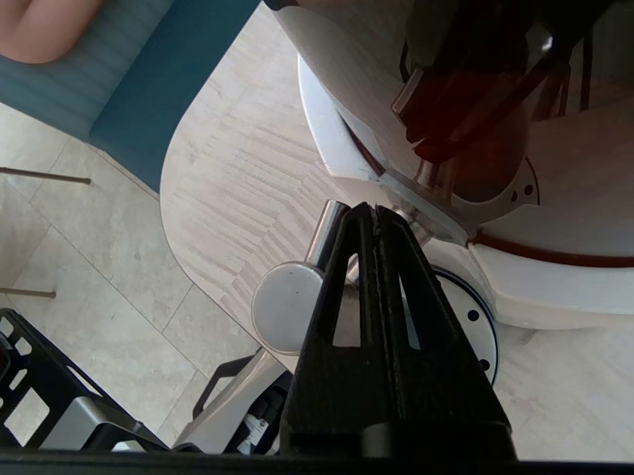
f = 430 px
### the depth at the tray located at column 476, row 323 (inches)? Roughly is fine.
Roughly 12 in.

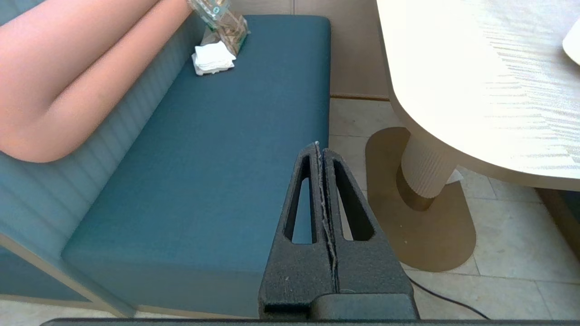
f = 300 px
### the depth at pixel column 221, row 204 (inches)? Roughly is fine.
Roughly 26 in.

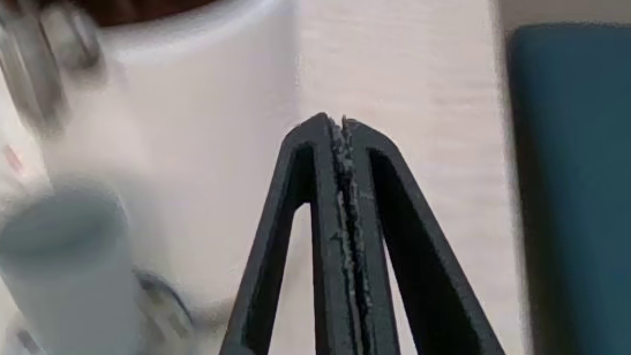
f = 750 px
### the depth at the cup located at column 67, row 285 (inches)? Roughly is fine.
Roughly 15 in.

